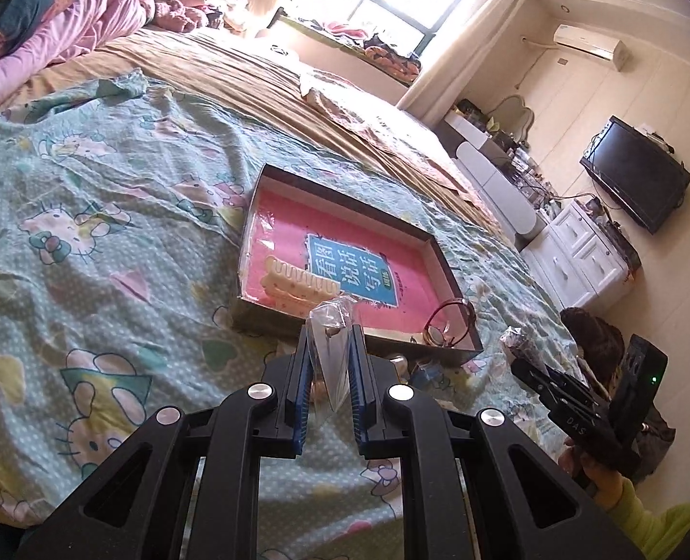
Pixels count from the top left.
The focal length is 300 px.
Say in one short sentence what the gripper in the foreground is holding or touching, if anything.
It is holding something clear and shiny that looks like plastic wrapping between its jaws.

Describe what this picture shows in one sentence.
A black gripper reaches over a bed with a blue-green cartoon cat-print cover, where a shallow box with a pink inside holds a cream ridged item and a dark ring-shaped item, with a wall-mounted TV and white drawers in the background.

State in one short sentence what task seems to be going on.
Small items on a bed seem to be being moved into or out of a shallow box using grippers.

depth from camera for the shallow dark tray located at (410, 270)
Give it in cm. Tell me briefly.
The shallow dark tray located at (410, 270) sits about 44.3 cm away.

